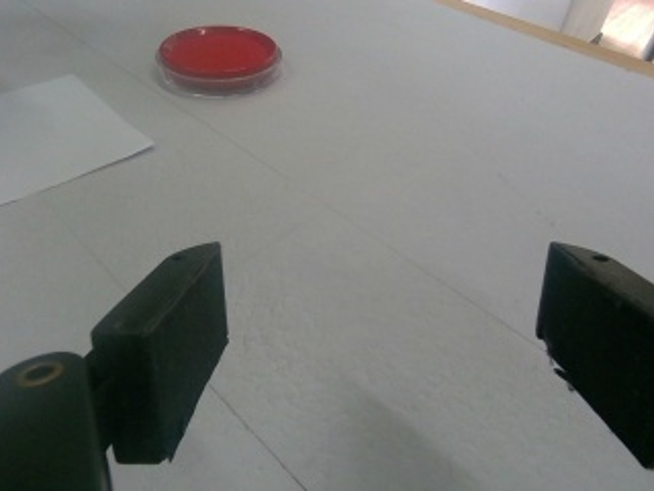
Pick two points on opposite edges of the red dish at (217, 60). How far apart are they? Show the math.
Actual size: about 7.4 cm
Opposite edges: (158, 60), (278, 60)
Size in the image = 278 - 158 = 120 px
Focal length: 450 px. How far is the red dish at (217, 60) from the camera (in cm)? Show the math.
Distance from the camera = focal length * actual size / size in the image = 450 * 7.4 / 120 = 27.8 cm
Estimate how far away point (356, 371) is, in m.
0.151
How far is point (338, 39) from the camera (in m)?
0.350
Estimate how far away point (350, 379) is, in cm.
14.8
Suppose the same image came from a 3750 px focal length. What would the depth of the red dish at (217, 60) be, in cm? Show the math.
Distance from the camera = focal length * actual size / size in the image = 3750 * 7.4 / 120 = 231.2 cm
